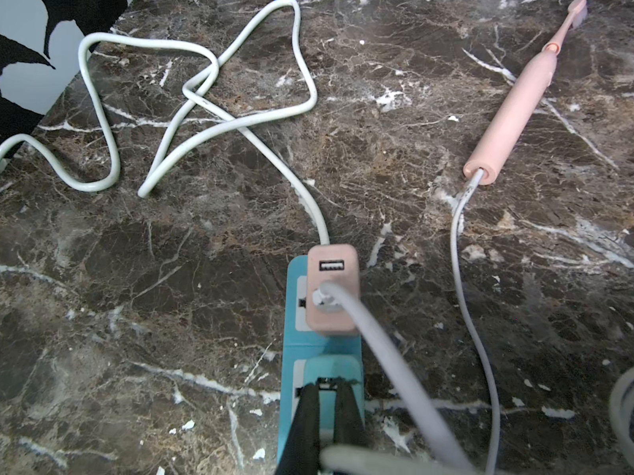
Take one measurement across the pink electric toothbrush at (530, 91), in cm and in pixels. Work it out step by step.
Physical span ≈ 2.5 cm
Edge pixels: (514, 82), (541, 97)
Span in the image = √((541 − 514)² + (97 − 82)²) = 31 px
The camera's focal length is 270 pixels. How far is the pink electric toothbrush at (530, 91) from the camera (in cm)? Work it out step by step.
Distance from the camera = focal length × physical span ÷ span in the image = 270 × 2.5 ÷ 31 = 21.8 cm
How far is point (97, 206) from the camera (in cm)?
26.2
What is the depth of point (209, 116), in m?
0.286
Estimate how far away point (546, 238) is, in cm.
19.8
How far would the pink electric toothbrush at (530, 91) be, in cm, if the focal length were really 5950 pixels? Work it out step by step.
Distance from the camera = focal length × physical span ÷ span in the image = 5950 × 2.5 ÷ 31 = 479.8 cm
